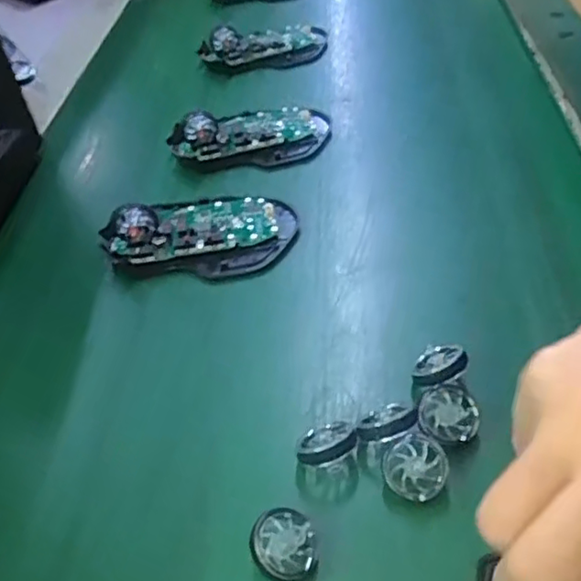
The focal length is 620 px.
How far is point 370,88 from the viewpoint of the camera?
0.524 meters

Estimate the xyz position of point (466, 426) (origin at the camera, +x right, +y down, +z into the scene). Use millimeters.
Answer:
(76, 58, 264)

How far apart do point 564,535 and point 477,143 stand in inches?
14.46

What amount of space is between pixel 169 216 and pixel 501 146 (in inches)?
9.90

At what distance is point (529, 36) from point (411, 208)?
243 mm

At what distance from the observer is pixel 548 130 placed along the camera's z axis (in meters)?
0.454

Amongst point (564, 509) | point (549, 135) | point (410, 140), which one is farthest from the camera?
point (410, 140)

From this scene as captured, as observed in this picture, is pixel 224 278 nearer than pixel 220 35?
Yes

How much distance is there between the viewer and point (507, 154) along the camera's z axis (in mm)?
453

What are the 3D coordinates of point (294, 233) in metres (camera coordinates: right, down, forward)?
(0.003, -0.035, 0.382)

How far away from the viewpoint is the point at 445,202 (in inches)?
17.90

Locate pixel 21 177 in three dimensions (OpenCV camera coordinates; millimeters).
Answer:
(-210, -88, 482)

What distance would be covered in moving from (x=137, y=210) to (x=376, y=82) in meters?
0.271

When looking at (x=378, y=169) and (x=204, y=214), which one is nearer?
(x=204, y=214)

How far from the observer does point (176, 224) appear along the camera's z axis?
1.257 feet

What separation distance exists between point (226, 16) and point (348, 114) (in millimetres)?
271

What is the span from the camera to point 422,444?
25.3 centimetres

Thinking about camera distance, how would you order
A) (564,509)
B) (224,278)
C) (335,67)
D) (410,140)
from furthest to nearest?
(335,67), (410,140), (224,278), (564,509)

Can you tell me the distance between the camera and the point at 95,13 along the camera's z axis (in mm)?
747

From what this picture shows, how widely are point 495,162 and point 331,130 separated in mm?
124

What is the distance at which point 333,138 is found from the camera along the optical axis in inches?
18.59

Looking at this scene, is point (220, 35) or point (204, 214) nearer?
point (204, 214)

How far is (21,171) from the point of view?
0.482 meters
